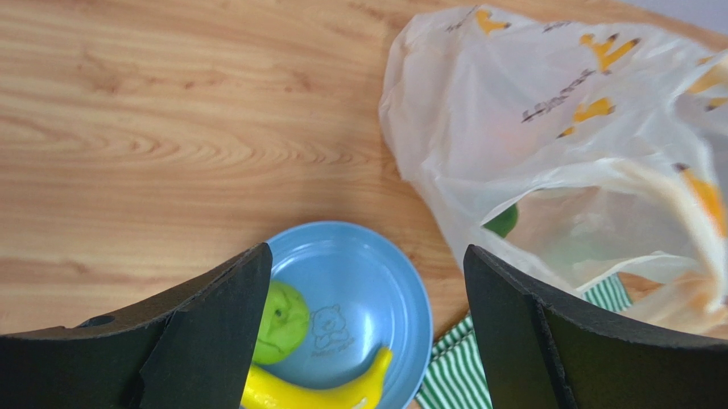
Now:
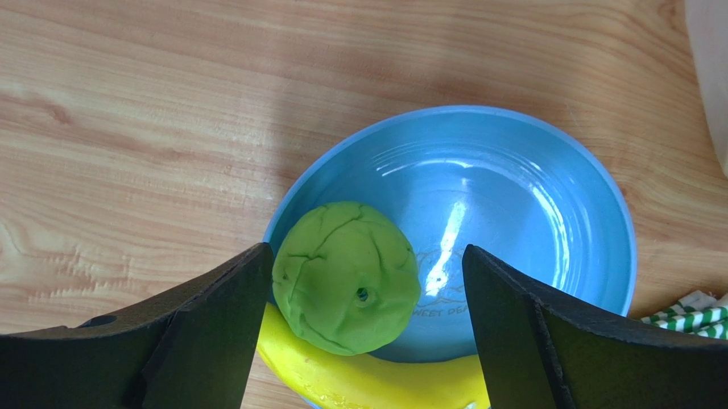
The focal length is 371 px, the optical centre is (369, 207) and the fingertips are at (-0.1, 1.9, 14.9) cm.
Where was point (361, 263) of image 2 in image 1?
[274, 295]
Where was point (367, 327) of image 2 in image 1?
[283, 330]
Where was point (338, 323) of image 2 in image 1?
[267, 330]
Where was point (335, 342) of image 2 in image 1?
[267, 343]
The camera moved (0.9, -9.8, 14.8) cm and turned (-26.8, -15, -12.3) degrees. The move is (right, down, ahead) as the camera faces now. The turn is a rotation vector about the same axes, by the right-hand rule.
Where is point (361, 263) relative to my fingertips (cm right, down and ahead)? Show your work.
Same point in image 1: (274, 295)
Lens distortion: small
Without the rotation = (274, 295) rotated by (26.8, 15, 12.3) degrees = (376, 107)
Shift in y = 107 − 263 = -156 px
Pixels from centre = 107 − 207 = -100 px
Depth = (focal length × move down − pixels from centre × move ahead) / shift = (371 × (-9.8) − (-100) × 14.8) / (-156) = (-3635.8 − (-1480)) / (-156) = -2155.8 / (-156) = 13.8 cm
Right of the camera = (x − centre x) × depth / focal length = (361 − 369) × 13.8 / 371 = -0.3 cm
Down from the camera = (y − centre y) × depth / focal length = (263 − 207) × 13.8 / 371 = 2.1 cm
Offset = (right, down, depth) − fingertips = (-0.3, 2.1, 13.8) − (-0.1, 1.9, 14.9) = (-0.2, 0.2, -1.1) cm
Would the fingertips close on that exact spot? yes
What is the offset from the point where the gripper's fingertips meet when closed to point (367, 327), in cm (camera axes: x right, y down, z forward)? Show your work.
Same point in image 1: (283, 330)
Lens distortion: small
Without the rotation = (283, 330) rotated by (26.8, 15, 12.3) degrees = (379, 142)
Shift in y = 142 − 327 = -185 px
Pixels from centre = 142 − 207 = -65 px
Depth = (focal length × move down − pixels from centre × move ahead) / shift = (371 × (-9.8) − (-65) × 14.8) / (-185) = (-3635.8 − (-962)) / (-185) = -2673.8 / (-185) = 14.5 cm
Right of the camera = (x − centre x) × depth / focal length = (367 − 369) × 14.5 / 371 = -0.1 cm
Down from the camera = (y − centre y) × depth / focal length = (327 − 207) × 14.5 / 371 = 4.7 cm
Offset = (right, down, depth) − fingertips = (-0.1, 4.7, 14.5) − (-0.1, 1.9, 14.9) = (0.0, 2.8, -0.4) cm
Would the fingertips close on that exact spot? maybe
